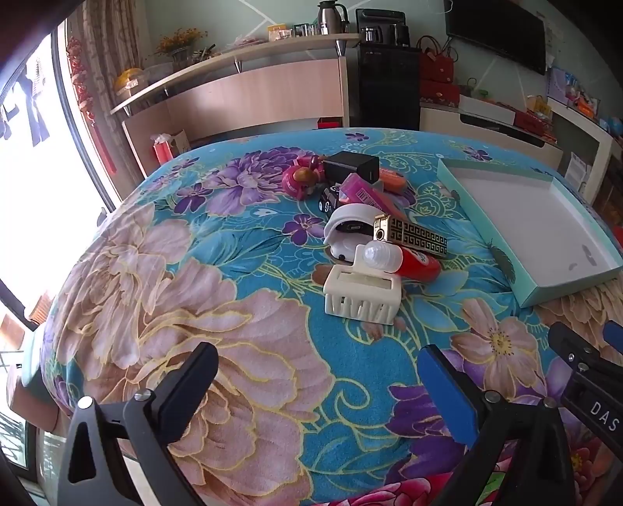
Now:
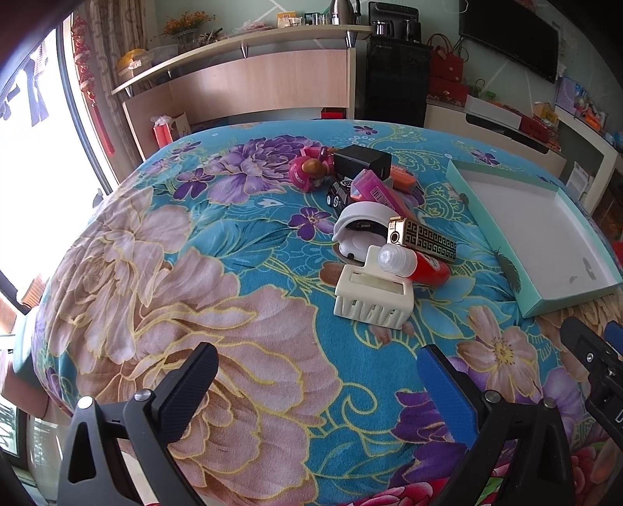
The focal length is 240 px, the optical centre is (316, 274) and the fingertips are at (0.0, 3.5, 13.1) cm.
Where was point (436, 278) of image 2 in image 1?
[426, 273]
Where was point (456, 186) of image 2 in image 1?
[447, 184]
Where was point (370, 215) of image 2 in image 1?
[357, 216]
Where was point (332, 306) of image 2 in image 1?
[323, 305]
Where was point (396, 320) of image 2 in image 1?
[386, 316]
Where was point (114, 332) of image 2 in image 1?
[120, 340]
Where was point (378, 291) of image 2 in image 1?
[365, 287]
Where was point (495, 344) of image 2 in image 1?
[491, 335]
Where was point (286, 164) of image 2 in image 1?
[280, 175]
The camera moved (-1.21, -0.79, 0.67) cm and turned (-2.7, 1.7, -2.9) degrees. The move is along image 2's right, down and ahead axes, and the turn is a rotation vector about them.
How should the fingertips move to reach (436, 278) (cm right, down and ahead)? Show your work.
Match in image 1: (426, 273)
Lens distortion: too large to triangulate
Estimated depth ≈ 16.1 cm
Right of the camera ≈ 8.9 cm
Down from the camera ≈ 0.3 cm
Offset = (right, down, depth) - fingertips = (8.9, 0.3, 16.1) - (0.0, 3.5, 13.1) = (8.9, -3.2, 3.0) cm
Between the fingers? no
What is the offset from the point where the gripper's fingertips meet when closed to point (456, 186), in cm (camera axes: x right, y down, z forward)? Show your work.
Match in image 1: (447, 184)
Lens distortion: too large to triangulate
Estimated depth ≈ 25.9 cm
Right of the camera ≈ 18.3 cm
Down from the camera ≈ -11.5 cm
Offset = (right, down, depth) - fingertips = (18.3, -11.5, 25.9) - (0.0, 3.5, 13.1) = (18.3, -15.0, 12.8) cm
Between the fingers? no
